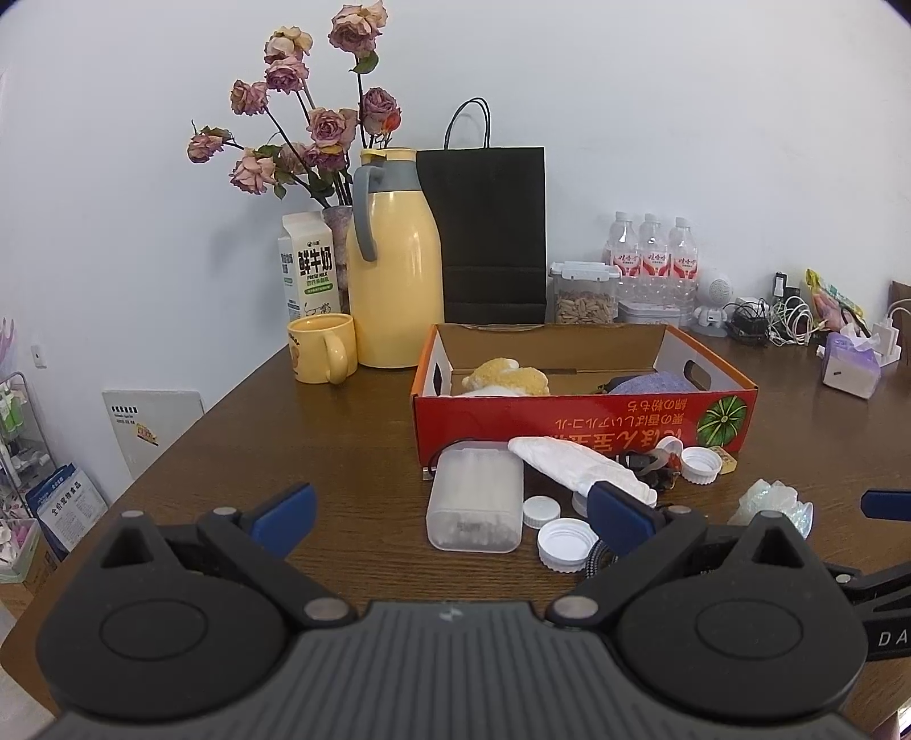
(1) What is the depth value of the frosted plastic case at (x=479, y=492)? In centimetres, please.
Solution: 27.9 centimetres.
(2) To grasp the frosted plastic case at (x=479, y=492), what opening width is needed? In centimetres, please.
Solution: 6.2 centimetres.
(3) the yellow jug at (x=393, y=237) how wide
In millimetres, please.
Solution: 131 millimetres.
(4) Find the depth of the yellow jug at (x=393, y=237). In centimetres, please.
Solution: 53.9 centimetres.
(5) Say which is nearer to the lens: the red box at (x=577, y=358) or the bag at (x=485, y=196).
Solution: The red box.
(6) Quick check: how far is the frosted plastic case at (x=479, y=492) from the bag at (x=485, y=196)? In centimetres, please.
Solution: 52.4 centimetres.
